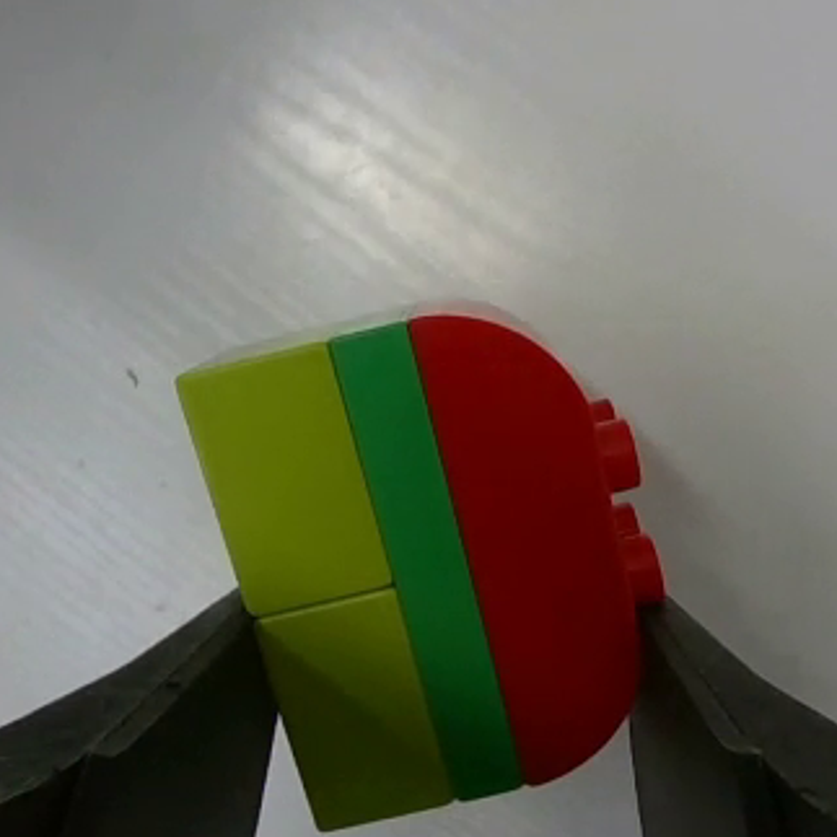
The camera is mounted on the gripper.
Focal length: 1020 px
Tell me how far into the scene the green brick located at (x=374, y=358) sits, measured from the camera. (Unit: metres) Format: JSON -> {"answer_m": 0.121}
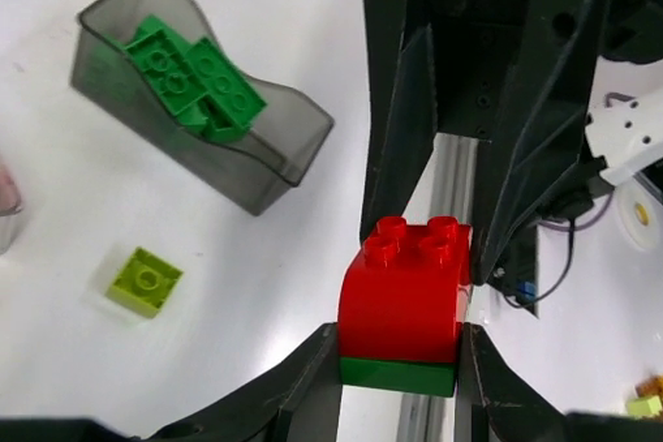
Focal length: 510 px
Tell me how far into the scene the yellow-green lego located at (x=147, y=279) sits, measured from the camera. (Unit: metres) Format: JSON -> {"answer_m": 0.319}
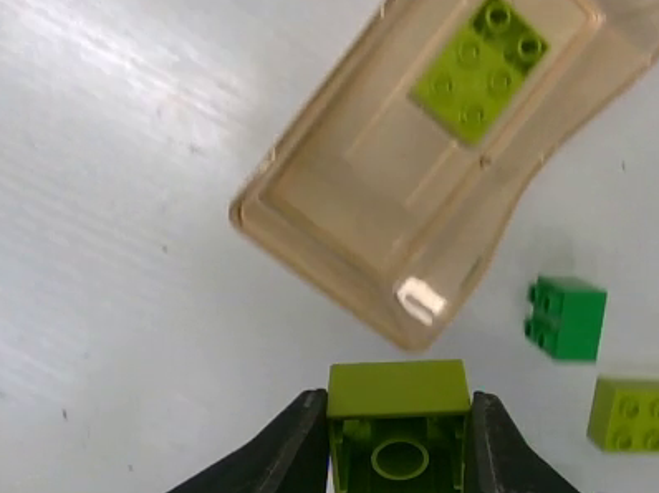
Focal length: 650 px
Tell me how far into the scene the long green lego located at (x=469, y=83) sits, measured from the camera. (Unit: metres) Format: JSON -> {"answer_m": 0.241}
